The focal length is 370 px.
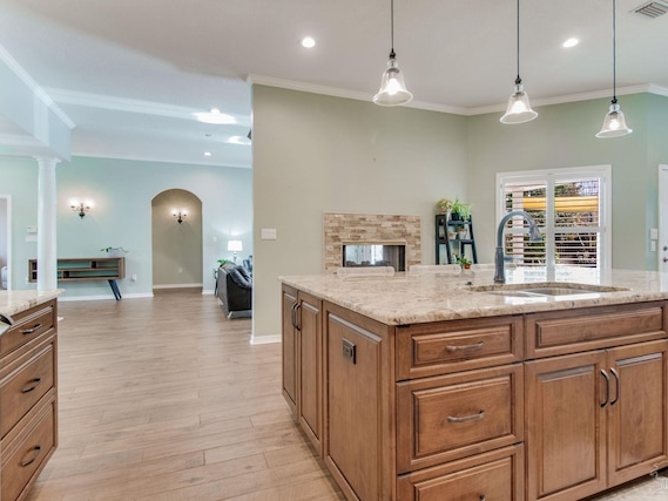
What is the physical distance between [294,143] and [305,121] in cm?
32

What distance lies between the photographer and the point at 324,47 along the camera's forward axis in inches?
140

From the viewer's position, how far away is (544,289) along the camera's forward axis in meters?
2.02

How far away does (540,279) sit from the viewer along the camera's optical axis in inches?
83.4

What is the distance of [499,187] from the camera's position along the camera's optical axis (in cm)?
519

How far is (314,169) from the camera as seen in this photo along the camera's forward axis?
448 cm

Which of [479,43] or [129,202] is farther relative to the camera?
[129,202]

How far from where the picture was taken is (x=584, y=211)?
4769mm

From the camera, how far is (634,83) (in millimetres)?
4364

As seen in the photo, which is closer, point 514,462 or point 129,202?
point 514,462

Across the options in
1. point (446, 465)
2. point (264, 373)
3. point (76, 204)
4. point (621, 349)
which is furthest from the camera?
point (76, 204)

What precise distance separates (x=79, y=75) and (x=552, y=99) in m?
5.81

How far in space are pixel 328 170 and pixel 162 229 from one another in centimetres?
653

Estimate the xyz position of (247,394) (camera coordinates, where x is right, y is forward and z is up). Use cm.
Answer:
(-67, 282, -111)

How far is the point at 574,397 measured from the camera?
1.44 m

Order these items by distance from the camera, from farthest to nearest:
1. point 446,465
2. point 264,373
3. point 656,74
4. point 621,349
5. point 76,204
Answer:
point 76,204 → point 656,74 → point 264,373 → point 621,349 → point 446,465

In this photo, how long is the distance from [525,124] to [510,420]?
15.7 feet

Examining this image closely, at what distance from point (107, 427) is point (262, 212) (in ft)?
8.34

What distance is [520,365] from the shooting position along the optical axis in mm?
1335

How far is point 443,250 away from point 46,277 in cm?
560

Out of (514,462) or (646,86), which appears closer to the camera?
(514,462)

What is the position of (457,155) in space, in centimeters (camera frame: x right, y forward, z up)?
(180, 529, 138)

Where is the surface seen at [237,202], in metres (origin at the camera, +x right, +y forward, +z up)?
(-2.27, 8.69, 1.14)
